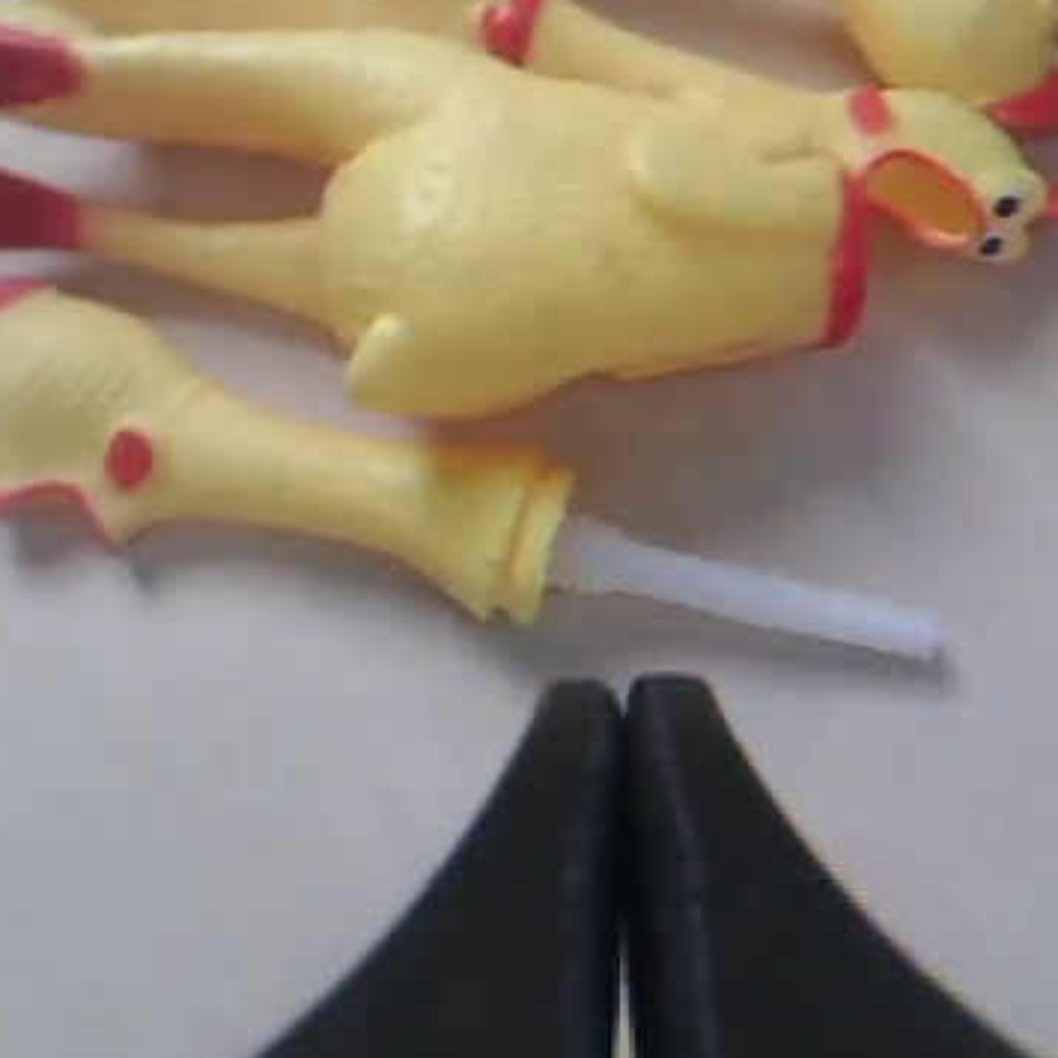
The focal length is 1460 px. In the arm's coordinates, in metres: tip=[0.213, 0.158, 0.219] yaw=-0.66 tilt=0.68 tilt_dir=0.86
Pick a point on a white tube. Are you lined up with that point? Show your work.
White tube: at (600, 561)
Going straight down, the gripper lands at: (552, 843)
Gap right in the image ≈ 0.009 m
Gap up in the image ≈ 0.065 m
Image right, in the arm's axes = (cos(yaw), sin(yaw)) = (cos(-0.66), sin(-0.66)) = (0.790, -0.613)
Image up, in the arm's axes = (-sin(yaw), cos(yaw)) = (0.613, 0.790)
Move = gap right * image right + gap up * image up = 0.009 * (0.790, -0.613) + 0.065 * (0.613, 0.790) = (0.047, 0.046) m
Goal = tip + move = (0.213, 0.158) + (0.047, 0.046) = (0.260, 0.204) m
Distance to move = sqrt(0.047^2 + 0.046^2) = 0.066 m
Lined up (within 0.02 m)? 0.066 >= 0.02, so no
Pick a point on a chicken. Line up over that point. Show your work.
Chicken: at (526, 233)
Going straight down, the gripper lands at: (552, 843)
Gap right in the image ≈ -0.011 m
Gap up in the image ≈ 0.122 m
Image right, in the arm's axes = (cos(yaw), sin(yaw)) = (cos(-0.66), sin(-0.66)) = (0.790, -0.613)
Image up, in the arm's axes = (-sin(yaw), cos(yaw)) = (0.613, 0.790)
Move = gap right * image right + gap up * image up = -0.011 * (0.790, -0.613) + 0.122 * (0.613, 0.790) = (0.066, 0.103) m
Goal = tip + move = (0.213, 0.158) + (0.066, 0.103) = (0.279, 0.261) m
Distance to move = sqrt(0.066^2 + 0.103^2) = 0.122 m
Lined up before moving (within 0.02 m)? 0.122 >= 0.02, so no
